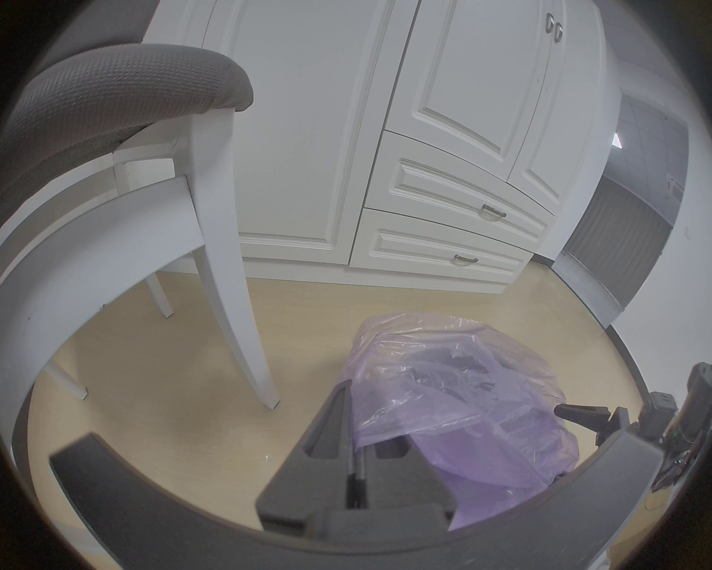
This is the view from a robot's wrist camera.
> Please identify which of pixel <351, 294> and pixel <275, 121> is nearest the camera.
Pixel <275, 121>
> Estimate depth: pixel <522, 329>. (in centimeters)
Approx. 65.7 cm
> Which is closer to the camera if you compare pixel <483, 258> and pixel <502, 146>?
Pixel <502, 146>
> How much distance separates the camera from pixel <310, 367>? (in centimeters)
Approx. 39.5 cm
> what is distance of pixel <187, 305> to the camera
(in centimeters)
Approx. 41.6 cm
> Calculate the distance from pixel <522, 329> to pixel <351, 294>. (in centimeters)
Approx. 75.5 cm
